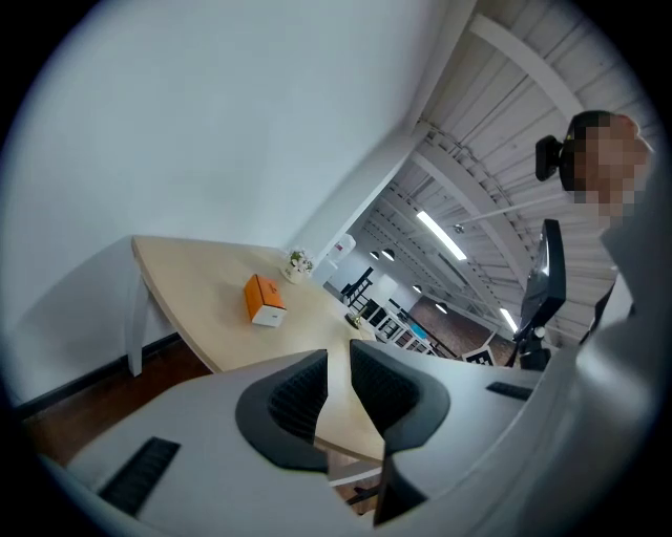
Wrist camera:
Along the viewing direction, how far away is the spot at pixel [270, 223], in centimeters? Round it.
roughly 89 centimeters
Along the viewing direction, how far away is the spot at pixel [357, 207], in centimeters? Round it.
roughly 150 centimeters
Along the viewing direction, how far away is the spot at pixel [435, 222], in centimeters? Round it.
roughly 227 centimeters
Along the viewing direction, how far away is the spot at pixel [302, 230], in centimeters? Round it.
roughly 146 centimeters
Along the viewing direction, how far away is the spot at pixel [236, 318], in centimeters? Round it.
roughly 36 centimeters
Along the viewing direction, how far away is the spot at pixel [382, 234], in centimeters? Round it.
roughly 466 centimeters
